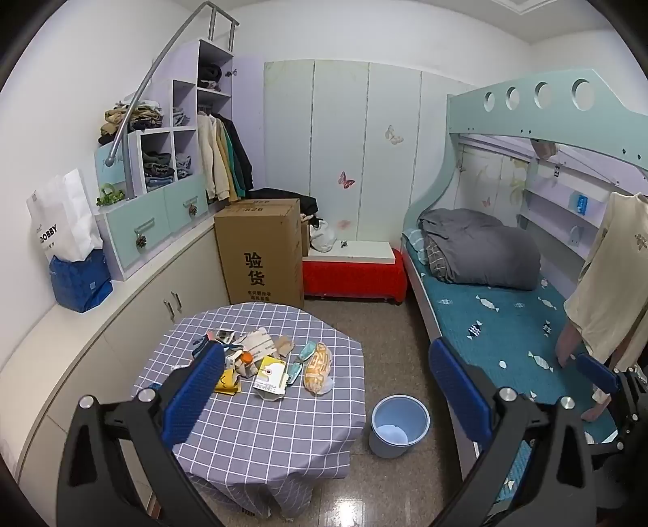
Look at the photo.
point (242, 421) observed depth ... 44.6 centimeters.
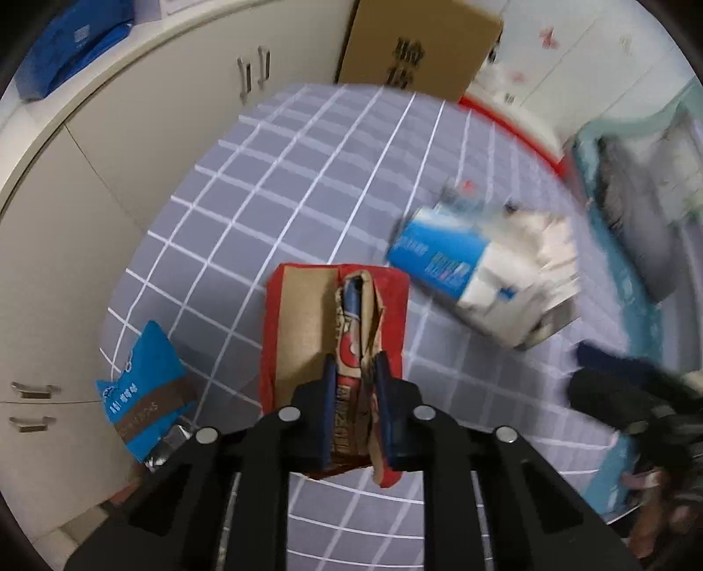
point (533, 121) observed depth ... 102.1 centimeters.
